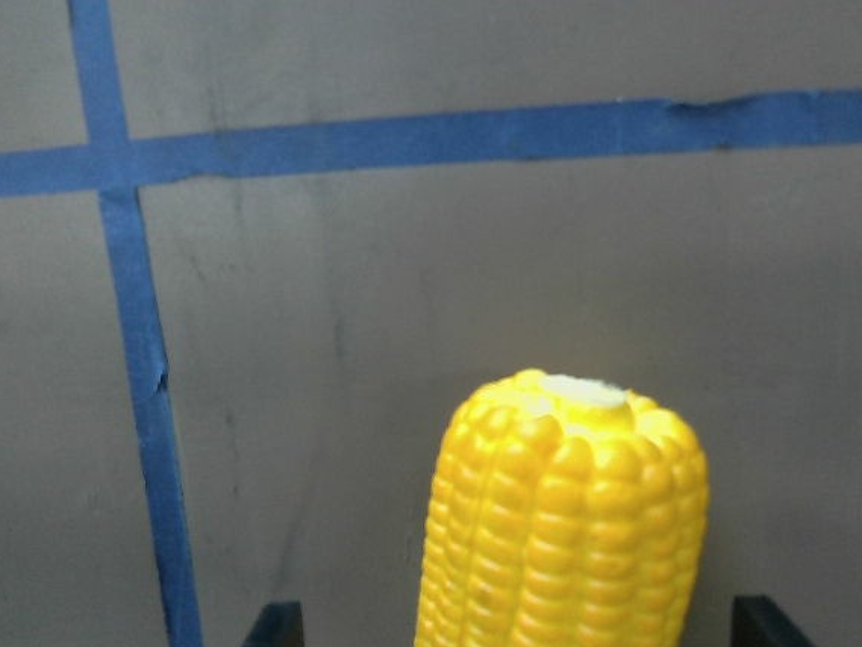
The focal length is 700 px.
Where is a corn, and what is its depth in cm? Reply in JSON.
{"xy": [565, 521], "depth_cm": 10.8}
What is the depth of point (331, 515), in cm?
16.9
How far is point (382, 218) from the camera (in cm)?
15.1
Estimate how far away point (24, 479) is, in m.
0.182
